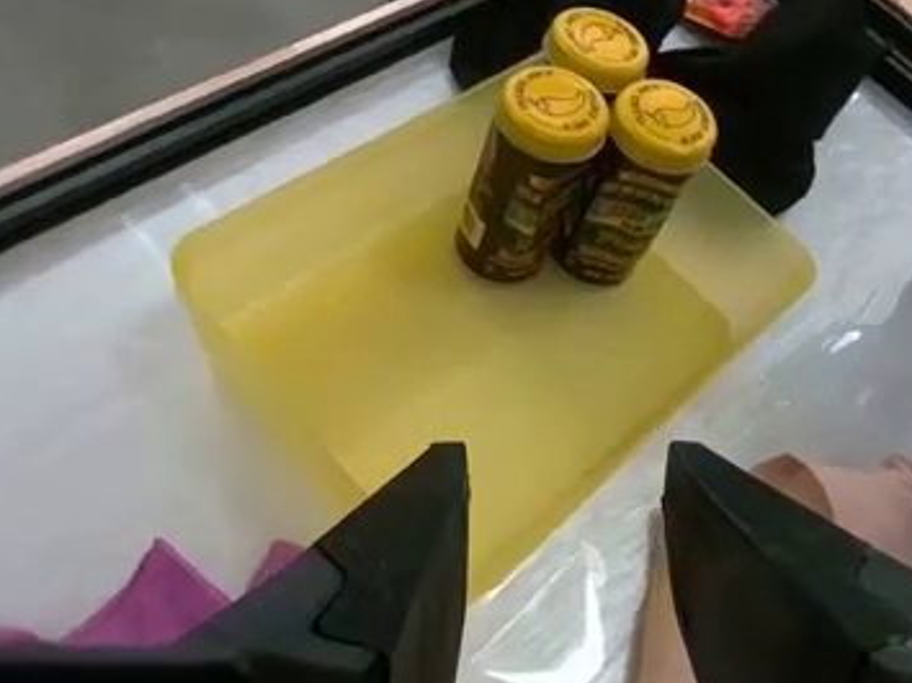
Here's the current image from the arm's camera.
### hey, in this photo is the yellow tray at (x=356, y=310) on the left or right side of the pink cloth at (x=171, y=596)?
right

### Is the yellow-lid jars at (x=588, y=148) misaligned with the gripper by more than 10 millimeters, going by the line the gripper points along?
yes

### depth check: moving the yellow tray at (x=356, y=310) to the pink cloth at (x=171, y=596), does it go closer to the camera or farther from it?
closer

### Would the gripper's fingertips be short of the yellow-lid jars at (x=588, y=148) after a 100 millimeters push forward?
yes

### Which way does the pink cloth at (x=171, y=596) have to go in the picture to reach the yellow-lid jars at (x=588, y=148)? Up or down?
up

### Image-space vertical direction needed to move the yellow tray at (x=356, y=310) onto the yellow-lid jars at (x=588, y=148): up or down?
up

